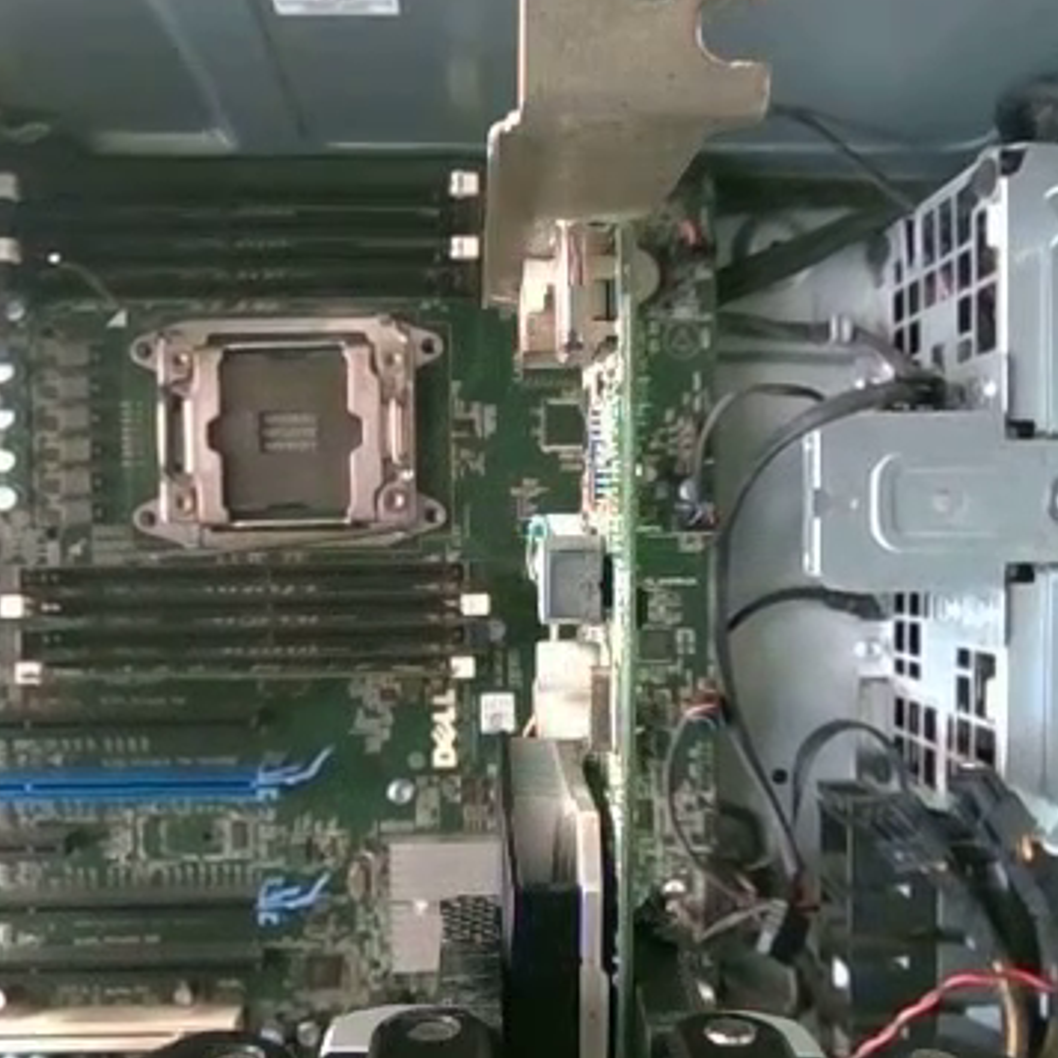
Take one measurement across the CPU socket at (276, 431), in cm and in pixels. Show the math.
Real size ≈ 8.4 cm
Edge pixels: (160, 434), (415, 429)
Size in pixels = √((415 - 160)² + (434 - 429)²) = 255 px
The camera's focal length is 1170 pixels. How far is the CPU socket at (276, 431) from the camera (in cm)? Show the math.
Depth = focal length · real size / size in pixels = 1170 · 8.4 / 255 = 38.5 cm
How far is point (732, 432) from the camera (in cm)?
40.1
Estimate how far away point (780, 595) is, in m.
0.401
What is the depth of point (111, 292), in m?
0.385
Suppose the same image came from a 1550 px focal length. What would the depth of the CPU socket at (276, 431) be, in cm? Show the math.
Depth = focal length · real size / size in pixels = 1550 · 8.4 / 255 = 51.1 cm
